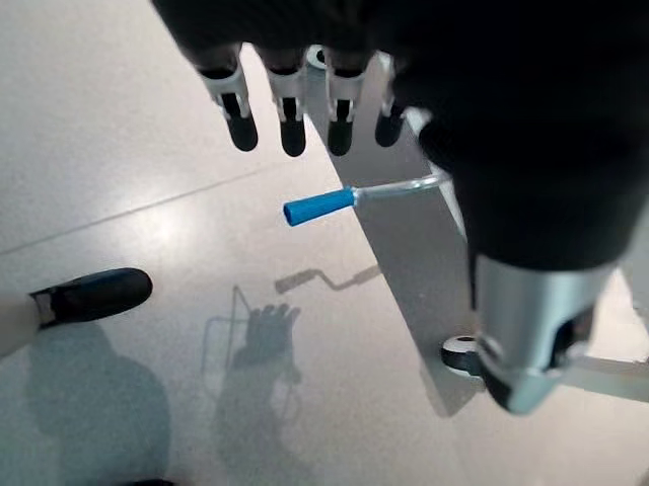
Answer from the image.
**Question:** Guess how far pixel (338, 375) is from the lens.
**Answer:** About 60.0 cm

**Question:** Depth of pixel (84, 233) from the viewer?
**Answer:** About 52.3 cm

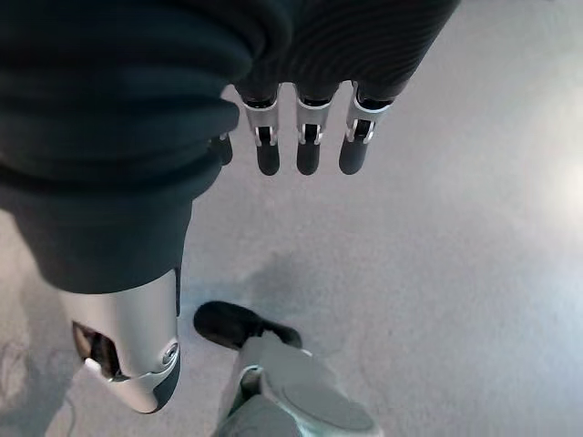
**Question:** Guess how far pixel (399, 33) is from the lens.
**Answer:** About 7.5 cm

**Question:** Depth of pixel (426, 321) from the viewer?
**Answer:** About 53.0 cm

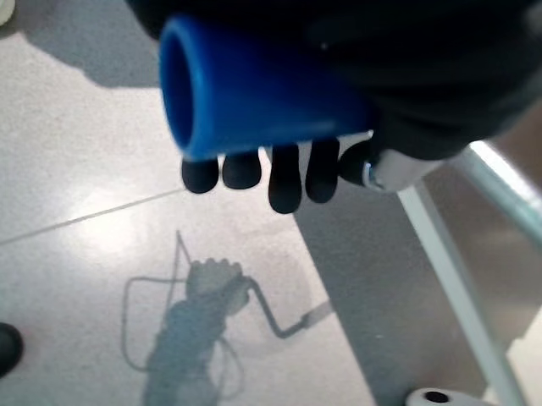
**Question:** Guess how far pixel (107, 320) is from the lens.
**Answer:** About 36.7 cm

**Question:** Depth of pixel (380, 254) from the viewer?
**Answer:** About 57.1 cm

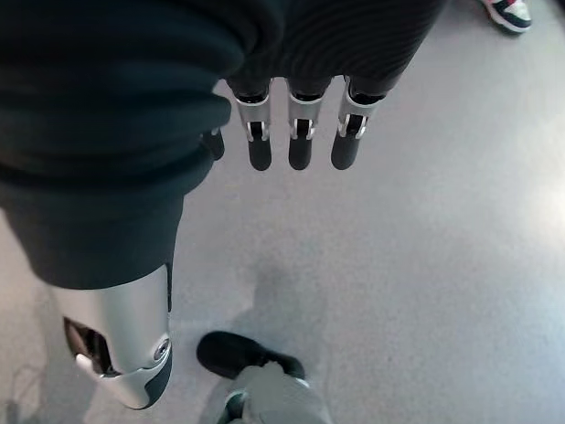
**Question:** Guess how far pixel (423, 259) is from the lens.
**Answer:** About 59.4 cm

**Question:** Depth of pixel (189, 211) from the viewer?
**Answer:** About 57.5 cm

